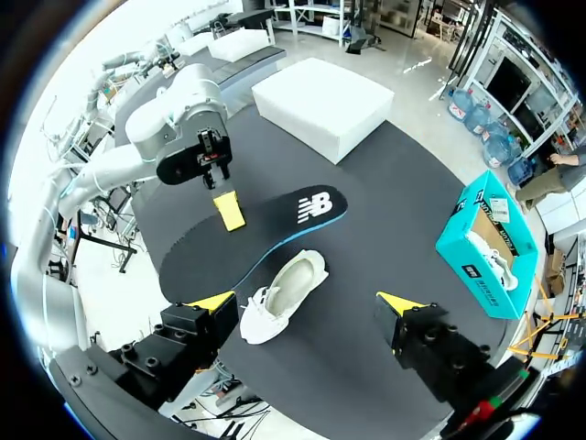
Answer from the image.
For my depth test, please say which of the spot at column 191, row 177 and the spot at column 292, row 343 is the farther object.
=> spot at column 292, row 343
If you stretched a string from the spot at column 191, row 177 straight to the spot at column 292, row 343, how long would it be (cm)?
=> 44.9
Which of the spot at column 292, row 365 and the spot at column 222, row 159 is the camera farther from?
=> spot at column 292, row 365
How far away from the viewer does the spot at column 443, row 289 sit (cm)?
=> 44.4
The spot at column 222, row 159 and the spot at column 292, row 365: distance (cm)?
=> 50.8
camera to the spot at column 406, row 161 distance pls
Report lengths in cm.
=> 55.7
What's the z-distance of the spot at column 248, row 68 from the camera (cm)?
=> 81.0
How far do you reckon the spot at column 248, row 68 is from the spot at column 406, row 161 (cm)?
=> 101.0
